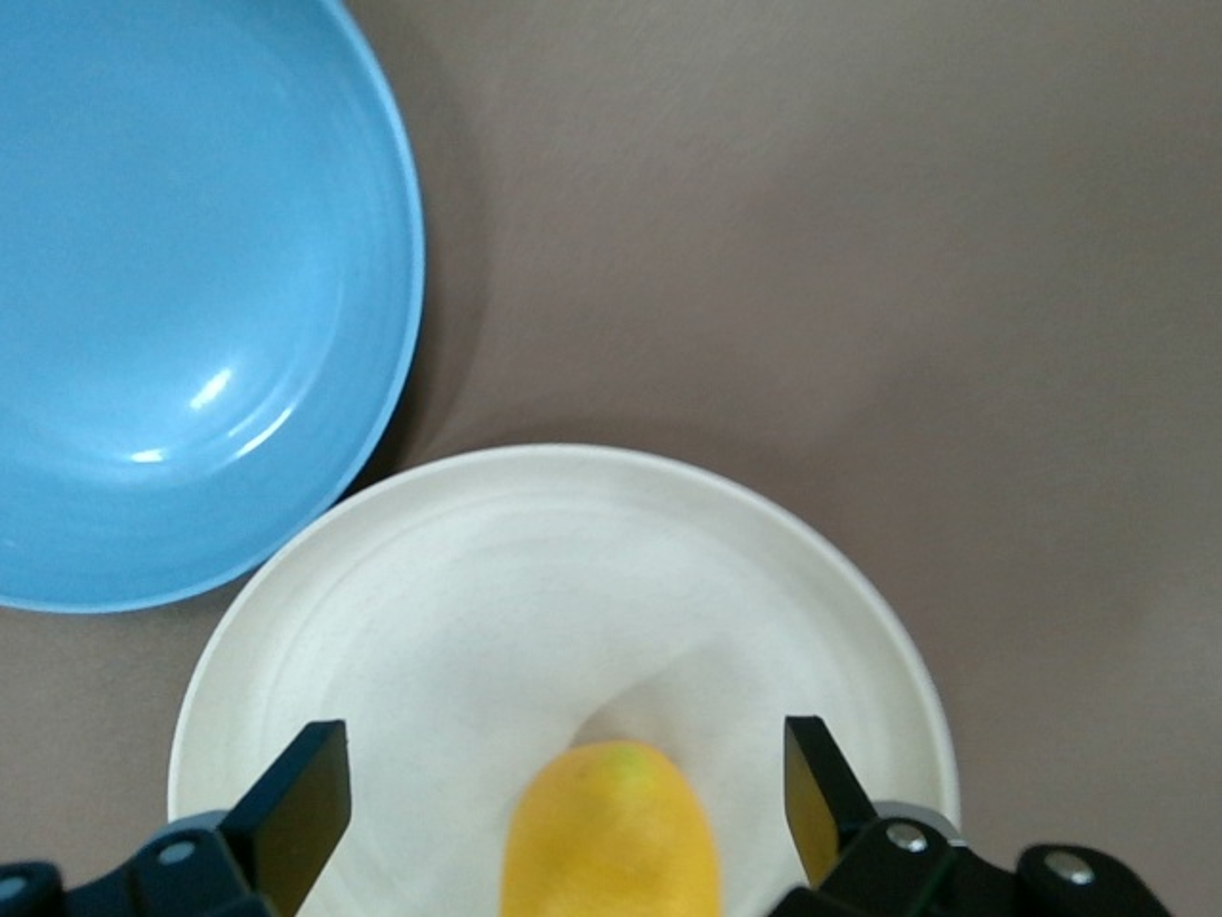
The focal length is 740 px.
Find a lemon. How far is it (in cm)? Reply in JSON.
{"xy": [608, 830], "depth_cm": 20.2}
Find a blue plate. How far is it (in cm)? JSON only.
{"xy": [214, 228], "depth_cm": 21.2}
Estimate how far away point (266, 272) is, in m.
0.21
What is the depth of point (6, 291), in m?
0.21
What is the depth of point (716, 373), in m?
0.23
